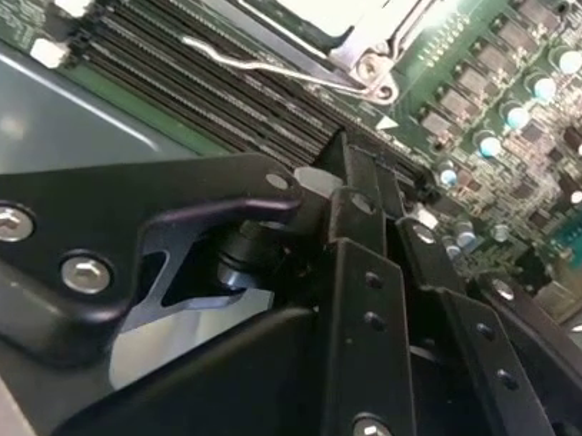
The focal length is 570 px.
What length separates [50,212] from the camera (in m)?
0.080

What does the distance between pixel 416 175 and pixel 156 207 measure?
155 millimetres

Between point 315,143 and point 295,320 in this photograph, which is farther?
point 315,143

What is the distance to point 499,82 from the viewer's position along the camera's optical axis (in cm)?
20.9

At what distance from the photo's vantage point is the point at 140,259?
0.267 ft

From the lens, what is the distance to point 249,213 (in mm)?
107

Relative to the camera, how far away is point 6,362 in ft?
0.231

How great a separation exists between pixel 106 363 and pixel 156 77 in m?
0.153

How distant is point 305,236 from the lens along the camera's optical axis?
116 millimetres

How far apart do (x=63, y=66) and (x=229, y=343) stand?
0.542ft

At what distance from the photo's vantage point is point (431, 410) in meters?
0.083

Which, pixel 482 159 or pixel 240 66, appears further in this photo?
pixel 482 159

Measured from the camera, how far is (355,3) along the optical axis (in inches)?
7.41

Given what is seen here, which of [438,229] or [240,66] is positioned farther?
[438,229]

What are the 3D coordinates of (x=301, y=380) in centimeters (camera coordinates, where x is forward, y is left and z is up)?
(7.8, -0.1, -2.2)

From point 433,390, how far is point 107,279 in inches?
2.01

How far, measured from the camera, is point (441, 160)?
0.229 metres

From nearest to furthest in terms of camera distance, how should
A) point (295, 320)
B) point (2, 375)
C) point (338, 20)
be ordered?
point (2, 375) < point (295, 320) < point (338, 20)

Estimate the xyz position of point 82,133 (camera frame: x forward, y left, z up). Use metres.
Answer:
(0.210, 0.076, 0.031)

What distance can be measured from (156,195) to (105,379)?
0.031 metres

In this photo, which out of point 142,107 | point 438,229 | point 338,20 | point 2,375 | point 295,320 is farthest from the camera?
point 438,229

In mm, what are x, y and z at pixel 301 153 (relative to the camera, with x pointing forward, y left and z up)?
(226, -4, 26)

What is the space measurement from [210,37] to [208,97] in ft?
0.075
